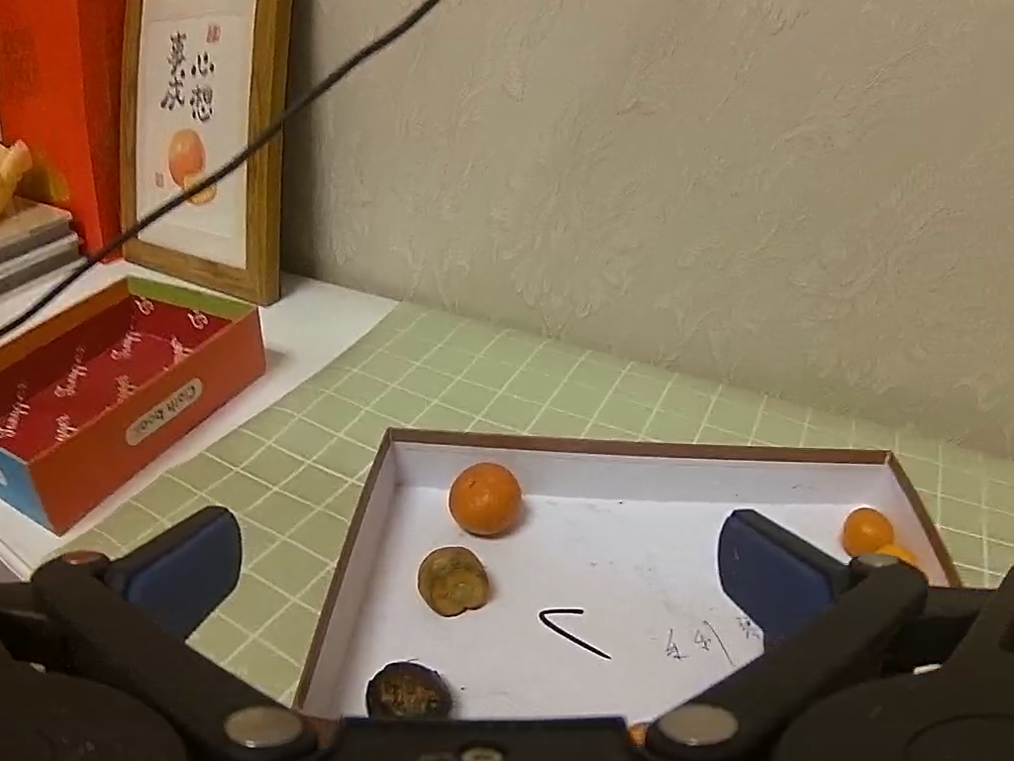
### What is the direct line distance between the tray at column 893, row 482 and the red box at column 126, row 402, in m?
~0.506 m

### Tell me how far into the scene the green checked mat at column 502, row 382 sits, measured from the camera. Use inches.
22.9 in or so.

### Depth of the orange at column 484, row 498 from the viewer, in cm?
Depth: 42.0 cm.

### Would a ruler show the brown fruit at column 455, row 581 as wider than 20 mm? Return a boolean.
True

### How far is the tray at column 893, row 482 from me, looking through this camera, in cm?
Roughly 41.8 cm from the viewpoint.

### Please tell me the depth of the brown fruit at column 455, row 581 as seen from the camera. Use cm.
Around 37.6 cm.

